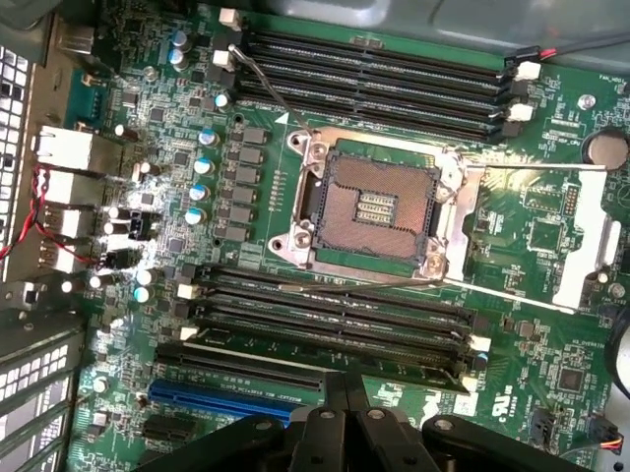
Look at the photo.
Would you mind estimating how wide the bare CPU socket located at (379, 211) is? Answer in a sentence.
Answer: I'd estimate 0.086 m.
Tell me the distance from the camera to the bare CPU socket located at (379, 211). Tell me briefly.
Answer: 0.205 m.
